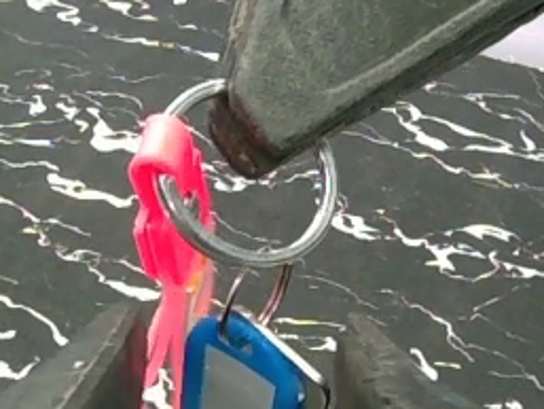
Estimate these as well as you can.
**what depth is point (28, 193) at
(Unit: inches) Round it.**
Looks like 18 in.

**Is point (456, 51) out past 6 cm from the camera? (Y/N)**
Y

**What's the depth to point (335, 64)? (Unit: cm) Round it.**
It's about 13 cm away.

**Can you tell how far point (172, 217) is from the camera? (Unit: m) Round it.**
0.12 m or so.

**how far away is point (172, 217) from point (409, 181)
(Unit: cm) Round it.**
It's about 38 cm.

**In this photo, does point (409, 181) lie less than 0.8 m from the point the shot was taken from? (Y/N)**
Y

